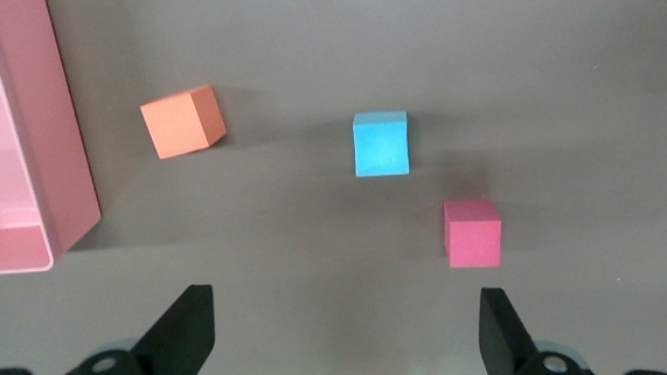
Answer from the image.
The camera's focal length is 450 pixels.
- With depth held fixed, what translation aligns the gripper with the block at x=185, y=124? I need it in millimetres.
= 201 left and 36 up
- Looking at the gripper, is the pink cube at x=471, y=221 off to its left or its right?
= right
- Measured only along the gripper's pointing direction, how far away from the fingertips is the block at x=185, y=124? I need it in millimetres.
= 333
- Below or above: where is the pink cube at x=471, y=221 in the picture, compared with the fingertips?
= above
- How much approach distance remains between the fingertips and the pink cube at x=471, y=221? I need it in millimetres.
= 342
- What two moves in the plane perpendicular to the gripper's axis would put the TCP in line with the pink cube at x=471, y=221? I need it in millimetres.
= 116 right and 75 down
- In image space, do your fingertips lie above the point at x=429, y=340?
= yes
